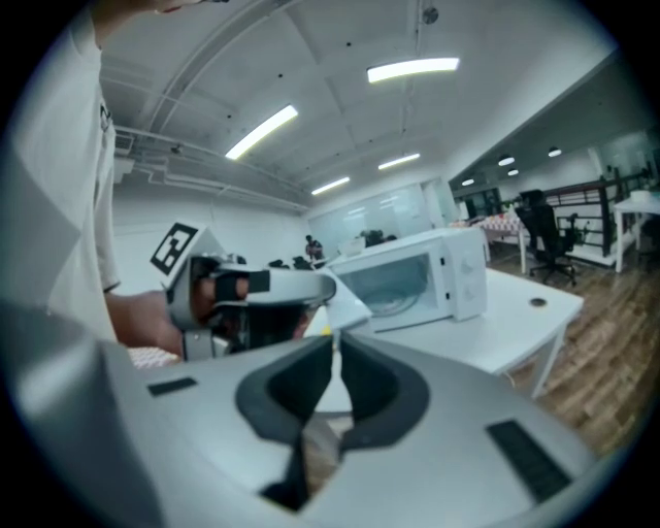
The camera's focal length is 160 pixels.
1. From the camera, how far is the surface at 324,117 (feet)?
8.4 feet
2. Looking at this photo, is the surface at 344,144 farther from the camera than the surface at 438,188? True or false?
false
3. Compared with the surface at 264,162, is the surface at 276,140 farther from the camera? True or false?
false
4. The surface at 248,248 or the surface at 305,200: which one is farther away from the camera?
the surface at 305,200
